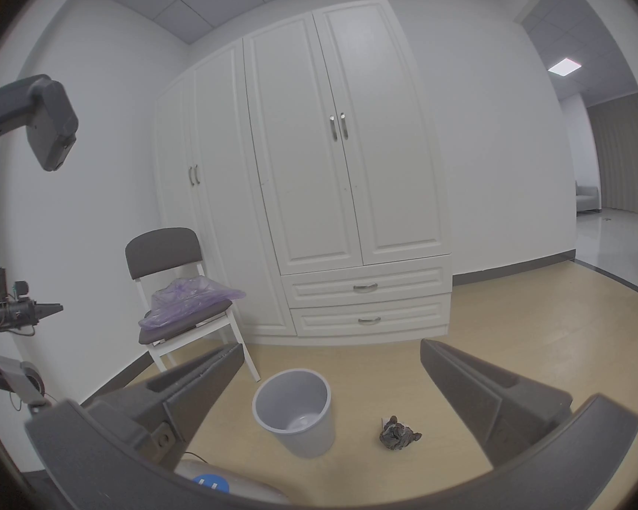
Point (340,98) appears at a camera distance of 0.658 metres.
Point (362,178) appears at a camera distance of 0.734 metres.
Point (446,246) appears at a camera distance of 0.722 metres.
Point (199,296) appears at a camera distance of 0.694 metres.
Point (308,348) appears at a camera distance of 1.020 metres.
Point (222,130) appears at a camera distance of 0.800 metres.
